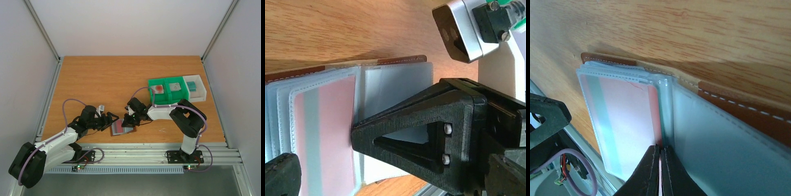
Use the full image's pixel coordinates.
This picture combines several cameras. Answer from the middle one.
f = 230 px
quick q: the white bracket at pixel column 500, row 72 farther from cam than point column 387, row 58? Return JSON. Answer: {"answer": false}
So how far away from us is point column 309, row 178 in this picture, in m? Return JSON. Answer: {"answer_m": 0.126}
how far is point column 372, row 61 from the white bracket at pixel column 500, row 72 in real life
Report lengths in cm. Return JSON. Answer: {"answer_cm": 8.9}
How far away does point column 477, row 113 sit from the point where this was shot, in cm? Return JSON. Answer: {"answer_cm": 13.8}
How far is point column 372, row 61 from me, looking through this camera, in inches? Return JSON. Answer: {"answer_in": 6.8}
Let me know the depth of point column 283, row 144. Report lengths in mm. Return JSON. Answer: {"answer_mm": 109}
